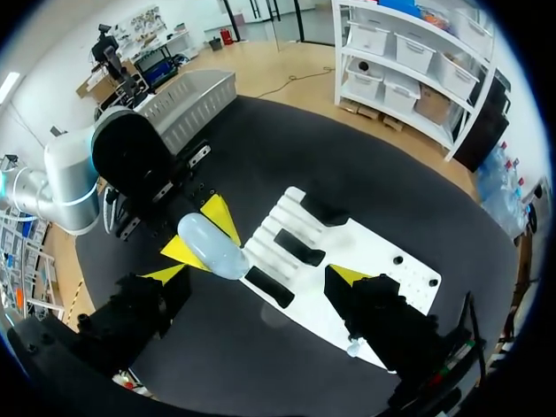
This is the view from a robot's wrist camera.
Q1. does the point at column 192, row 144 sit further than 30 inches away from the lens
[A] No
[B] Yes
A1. [A] No

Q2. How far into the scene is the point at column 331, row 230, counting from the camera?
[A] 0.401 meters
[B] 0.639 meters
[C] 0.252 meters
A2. [C] 0.252 meters

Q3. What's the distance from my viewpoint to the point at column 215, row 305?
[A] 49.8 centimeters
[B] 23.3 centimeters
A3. [B] 23.3 centimeters

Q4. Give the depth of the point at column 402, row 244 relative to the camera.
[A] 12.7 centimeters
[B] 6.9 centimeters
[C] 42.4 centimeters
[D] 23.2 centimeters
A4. [D] 23.2 centimeters

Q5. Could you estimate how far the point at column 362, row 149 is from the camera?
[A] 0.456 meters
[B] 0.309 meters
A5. [B] 0.309 meters

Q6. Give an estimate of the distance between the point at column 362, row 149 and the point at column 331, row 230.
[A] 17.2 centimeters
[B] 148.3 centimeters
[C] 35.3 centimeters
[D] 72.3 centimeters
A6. [A] 17.2 centimeters

